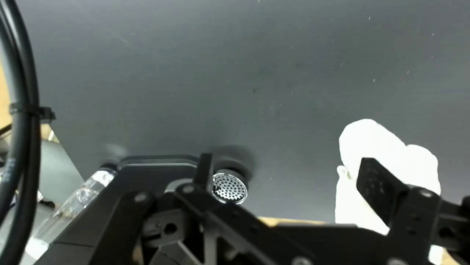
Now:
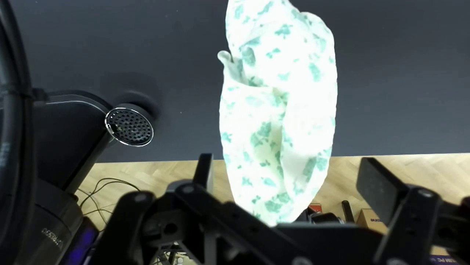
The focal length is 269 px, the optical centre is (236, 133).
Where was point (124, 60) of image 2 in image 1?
[230, 136]
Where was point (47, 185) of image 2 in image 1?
hidden
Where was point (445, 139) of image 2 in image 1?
out of view
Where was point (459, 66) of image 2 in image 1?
out of view
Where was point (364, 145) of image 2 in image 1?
hidden
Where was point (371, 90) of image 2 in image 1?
[460, 171]
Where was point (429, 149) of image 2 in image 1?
out of view
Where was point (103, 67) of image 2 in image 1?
[212, 140]
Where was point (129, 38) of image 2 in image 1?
[237, 121]
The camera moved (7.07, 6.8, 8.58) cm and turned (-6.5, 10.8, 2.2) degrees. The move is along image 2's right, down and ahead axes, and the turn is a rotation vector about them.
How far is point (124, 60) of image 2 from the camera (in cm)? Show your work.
In image 1: (230, 136)
Lens distortion: small
Corrected for the turn = (230, 136) rotated by (6.5, -10.8, -2.2) degrees = (178, 106)
Disparity in x = 178 − 124 = 54 px
Pixels from centre = 178 − 236 = -58 px
Depth = (focal length × move right − pixels from centre × move ahead) ÷ disparity = (269 × 7.07 − (-58) × 8.58) ÷ 54 = (1901.83 − (-497.64)) ÷ 54 = 2399.47 ÷ 54 = 44.4 cm
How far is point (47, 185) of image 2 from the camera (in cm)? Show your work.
In image 1: hidden, so can't triangulate
Depth ≈ 38.2 cm
